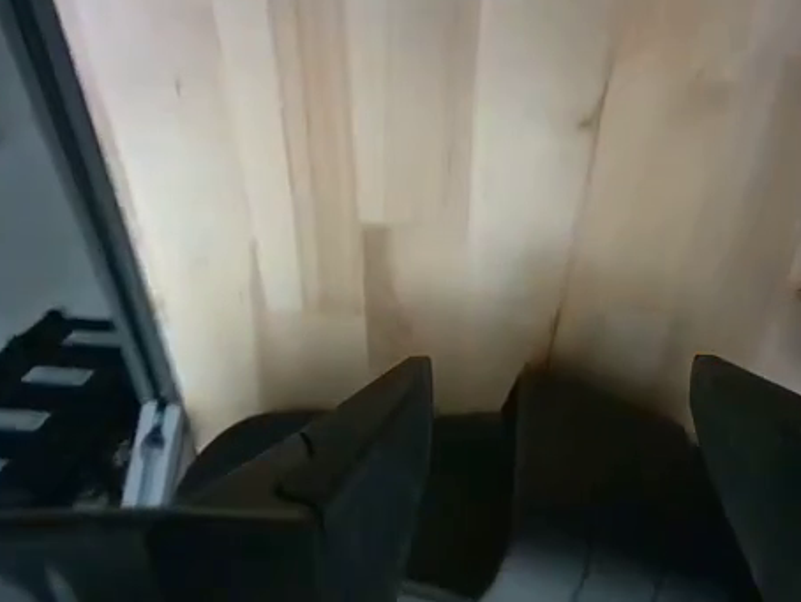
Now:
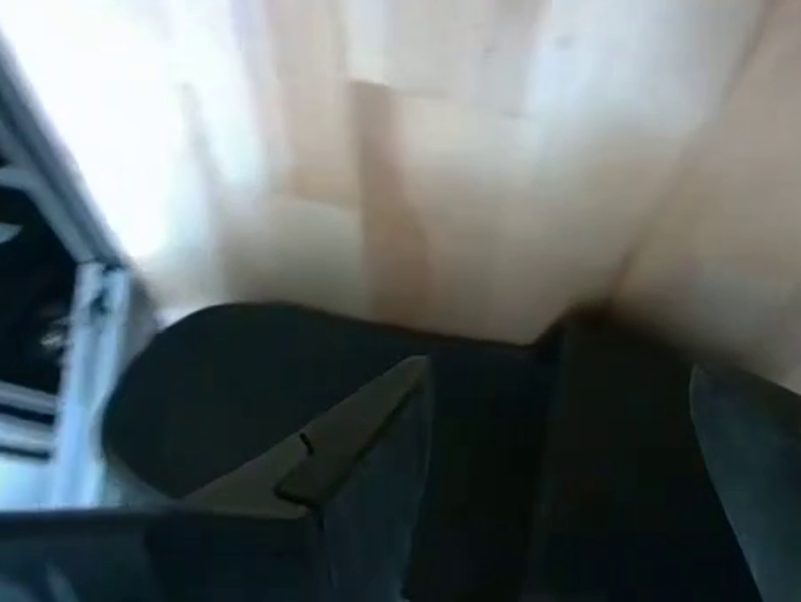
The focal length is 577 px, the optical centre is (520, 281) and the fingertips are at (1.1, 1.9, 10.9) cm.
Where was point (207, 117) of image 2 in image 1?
[262, 267]
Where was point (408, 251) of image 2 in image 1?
[399, 343]
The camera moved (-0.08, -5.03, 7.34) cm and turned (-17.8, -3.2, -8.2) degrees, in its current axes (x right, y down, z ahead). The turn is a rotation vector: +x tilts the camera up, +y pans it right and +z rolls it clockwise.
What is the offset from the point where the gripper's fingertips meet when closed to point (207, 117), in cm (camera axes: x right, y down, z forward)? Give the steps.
Match in image 1: (262, 267)
Lens distortion: small
With the camera's turn undone = (262, 267) rotated by (17.8, 3.2, 8.2) degrees = (302, 46)
Disparity in x = 302 - 207 = 95 px
Pixels from centre = 302 - 520 = -218 px
Depth = (focal length × move right - pixels from centre × move ahead) / disparity = (577 × (-0.08) - (-218) × 7.34) / 95 = (-46.16 - (-1600.12)) / 95 = 1553.96 / 95 = 16.4 cm
Right of the camera = (x - centre x) × depth / focal length = (207 - 520) × 16.4 / 577 = -8.9 cm
Down from the camera = (y - centre y) × depth / focal length = (117 - 281) × 16.4 / 577 = -4.7 cm
From the fingertips = (right, down, depth) - fingertips = (-8.9, -4.7, 16.4) - (1.1, 1.9, 10.9) = (-10.0, -6.6, 5.5) cm
Between the fingers? no
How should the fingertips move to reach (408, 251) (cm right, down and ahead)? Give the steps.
Match in image 1: (399, 343)
Lens distortion: small
With the camera's turn undone = (399, 343) rotated by (17.8, 3.2, 8.2) degrees = (436, 147)
Disparity in y = 147 - 251 = -104 px
Pixels from centre = 147 - 281 = -134 px
Depth = (focal length × move down - pixels from centre × move ahead) / disparity = (577 × (-5.03) - (-134) × 7.34) / (-104) = (-2902.31 - (-983.56)) / (-104) = -1918.75 / (-104) = 18.4 cm
Right of the camera = (x - centre x) × depth / focal length = (408 - 520) × 18.4 / 577 = -3.6 cm
Down from the camera = (y - centre y) × depth / focal length = (251 - 281) × 18.4 / 577 = -1.0 cm
From the fingertips = (right, down, depth) - fingertips = (-3.6, -1.0, 18.4) - (1.1, 1.9, 10.9) = (-4.7, -2.9, 7.5) cm
Between the fingers? no
